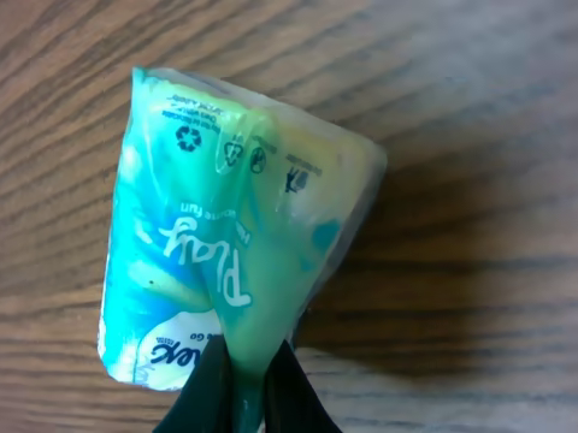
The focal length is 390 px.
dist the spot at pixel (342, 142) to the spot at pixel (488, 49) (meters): 0.041
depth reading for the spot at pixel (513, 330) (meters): 0.092
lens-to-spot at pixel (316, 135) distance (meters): 0.071
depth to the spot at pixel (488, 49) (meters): 0.086
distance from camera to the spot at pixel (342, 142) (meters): 0.073
